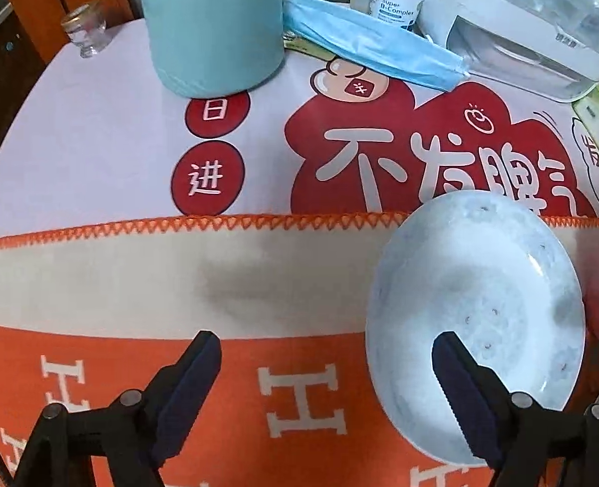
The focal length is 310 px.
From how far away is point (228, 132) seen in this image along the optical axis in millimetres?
225

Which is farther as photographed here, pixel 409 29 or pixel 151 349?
pixel 409 29

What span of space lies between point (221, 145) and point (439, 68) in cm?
20.2

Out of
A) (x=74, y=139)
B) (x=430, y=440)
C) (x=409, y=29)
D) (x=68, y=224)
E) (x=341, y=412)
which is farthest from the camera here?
(x=409, y=29)

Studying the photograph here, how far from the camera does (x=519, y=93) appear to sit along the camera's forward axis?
266 millimetres

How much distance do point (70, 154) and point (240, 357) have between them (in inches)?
9.35

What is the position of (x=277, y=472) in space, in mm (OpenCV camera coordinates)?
(-16, 138, 149)

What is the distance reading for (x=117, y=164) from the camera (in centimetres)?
21.4

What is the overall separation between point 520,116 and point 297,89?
9.48 inches

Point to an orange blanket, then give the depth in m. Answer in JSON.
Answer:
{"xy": [275, 366], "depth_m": 0.171}

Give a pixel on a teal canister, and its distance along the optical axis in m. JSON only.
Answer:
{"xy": [213, 15], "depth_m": 0.158}

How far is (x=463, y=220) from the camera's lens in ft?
0.611

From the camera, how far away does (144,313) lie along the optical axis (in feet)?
0.584

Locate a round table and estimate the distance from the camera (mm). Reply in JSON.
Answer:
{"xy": [100, 125], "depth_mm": 228}

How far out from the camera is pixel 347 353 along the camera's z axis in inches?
6.88

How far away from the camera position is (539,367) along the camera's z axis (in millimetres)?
161

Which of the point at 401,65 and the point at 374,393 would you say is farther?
the point at 401,65

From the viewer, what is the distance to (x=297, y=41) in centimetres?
25.6

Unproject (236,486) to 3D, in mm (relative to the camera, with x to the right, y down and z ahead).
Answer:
(-43, 150, 145)

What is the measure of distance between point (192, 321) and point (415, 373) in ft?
0.456
